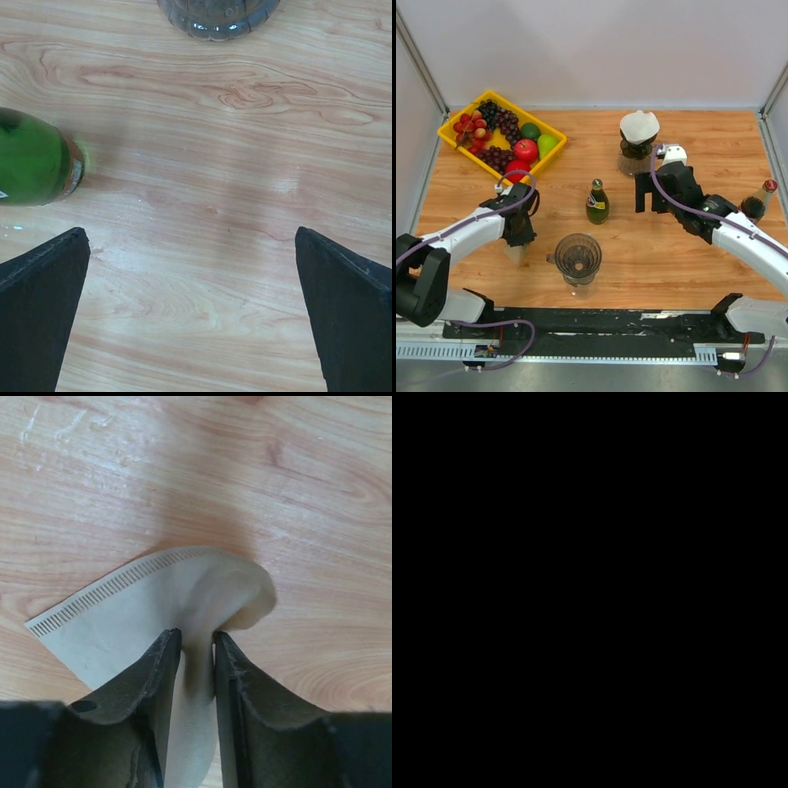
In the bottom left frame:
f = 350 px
the beige paper coffee filter at [172, 600] to the spot at [378, 659] dist:
0.101 m
the spot at [173, 604] camera distance:
0.144 m
the spot at [295, 470] → the spot at [173, 546] length:
0.052 m
